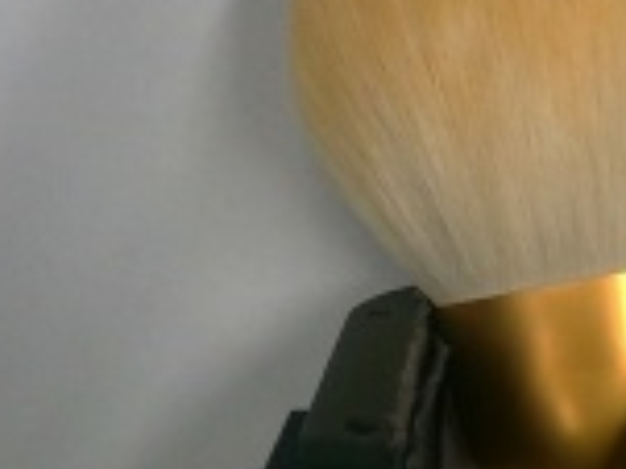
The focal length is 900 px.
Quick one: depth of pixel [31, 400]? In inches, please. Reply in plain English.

The depth of pixel [31, 400] is 4.3 in.

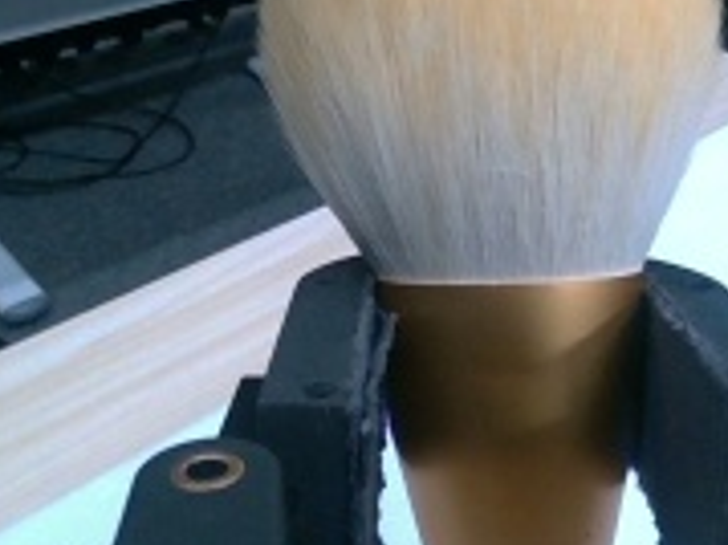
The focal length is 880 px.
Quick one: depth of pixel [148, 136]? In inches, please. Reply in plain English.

The depth of pixel [148, 136] is 70.3 in.

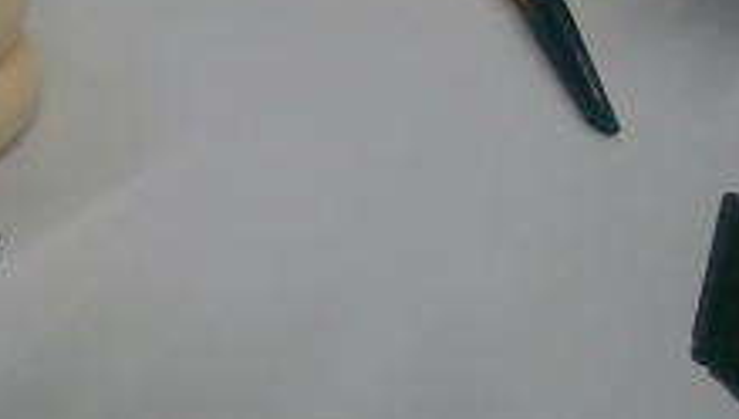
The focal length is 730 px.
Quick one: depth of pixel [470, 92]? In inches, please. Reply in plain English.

The depth of pixel [470, 92] is 12.2 in.

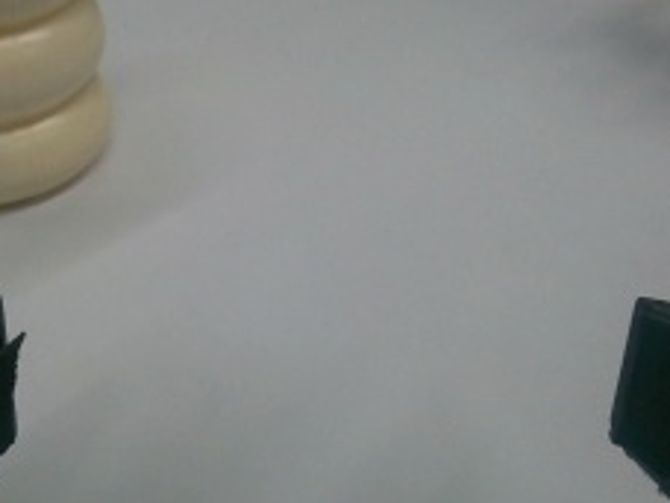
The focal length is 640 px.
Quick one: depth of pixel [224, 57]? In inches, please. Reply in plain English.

The depth of pixel [224, 57] is 13.4 in.

